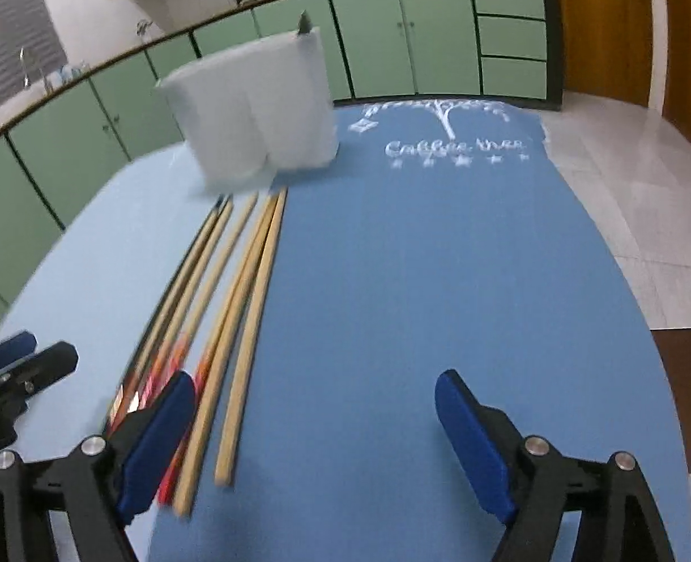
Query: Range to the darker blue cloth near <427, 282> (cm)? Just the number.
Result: 19.1
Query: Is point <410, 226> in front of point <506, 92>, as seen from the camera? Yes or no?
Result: yes
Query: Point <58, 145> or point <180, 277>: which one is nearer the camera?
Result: point <180, 277>
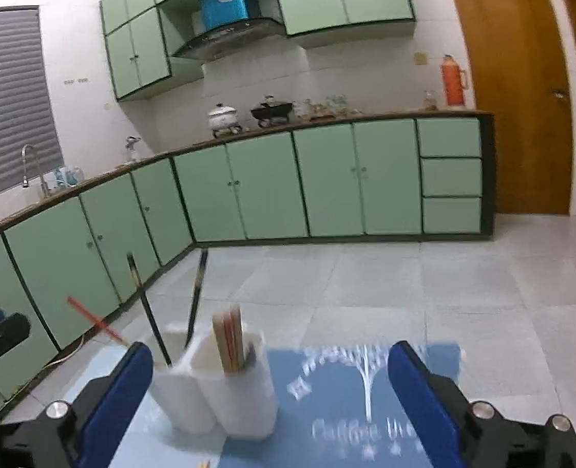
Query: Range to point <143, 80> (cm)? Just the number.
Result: 206.9
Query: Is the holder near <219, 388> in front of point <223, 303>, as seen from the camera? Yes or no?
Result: yes
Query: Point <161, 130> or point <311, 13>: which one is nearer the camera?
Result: point <311, 13>
